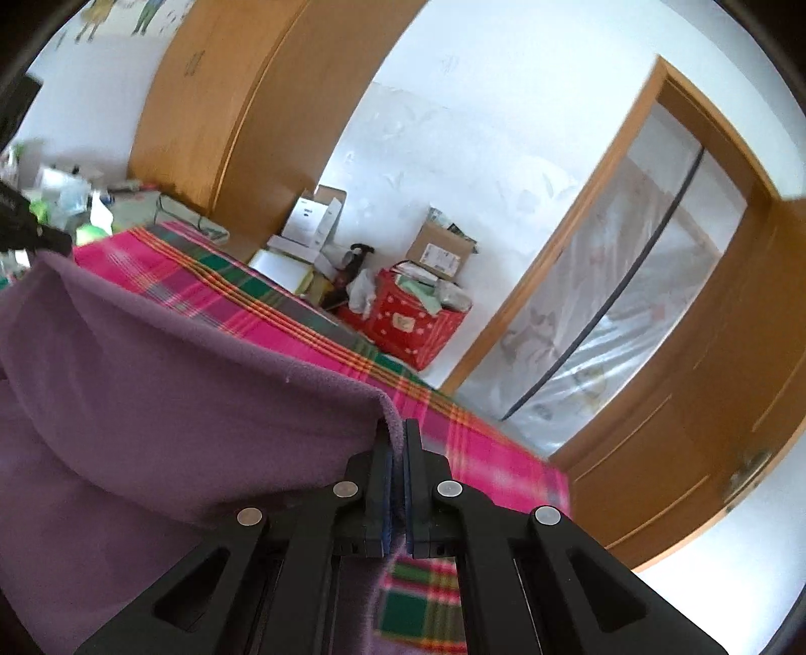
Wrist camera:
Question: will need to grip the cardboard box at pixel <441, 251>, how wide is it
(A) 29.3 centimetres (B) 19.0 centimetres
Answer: (B)

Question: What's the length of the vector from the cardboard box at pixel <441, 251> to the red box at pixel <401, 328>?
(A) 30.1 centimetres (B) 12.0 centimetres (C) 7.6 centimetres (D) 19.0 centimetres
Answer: (A)

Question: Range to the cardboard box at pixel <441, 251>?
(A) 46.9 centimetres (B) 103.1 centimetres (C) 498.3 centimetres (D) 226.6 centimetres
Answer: (B)

